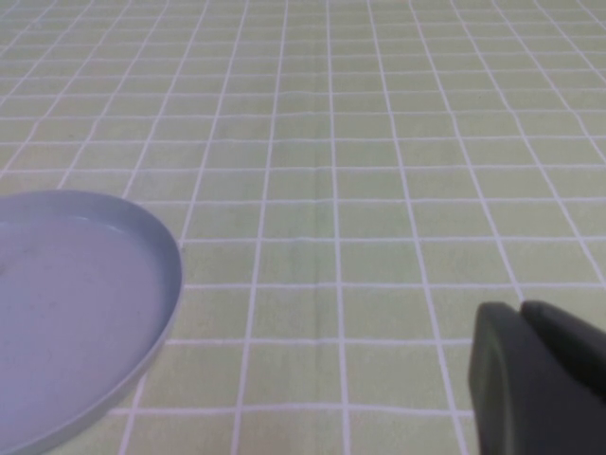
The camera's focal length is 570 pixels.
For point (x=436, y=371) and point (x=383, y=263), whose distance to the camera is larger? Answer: Point (x=383, y=263).
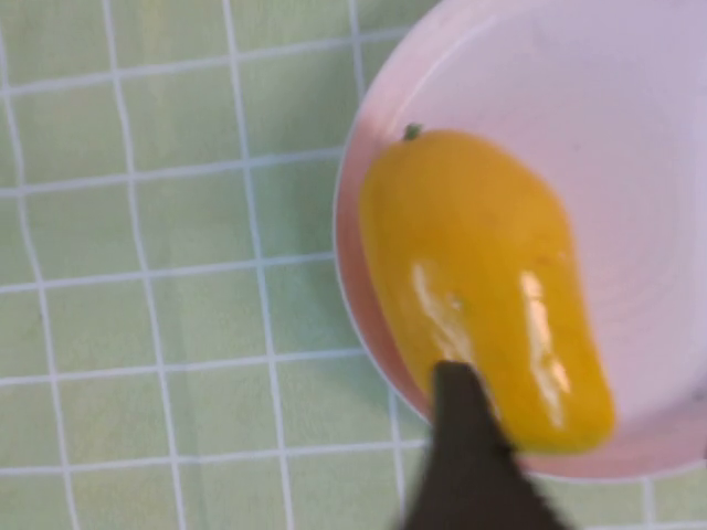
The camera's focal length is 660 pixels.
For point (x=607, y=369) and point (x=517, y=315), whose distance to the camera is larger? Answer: Point (x=607, y=369).
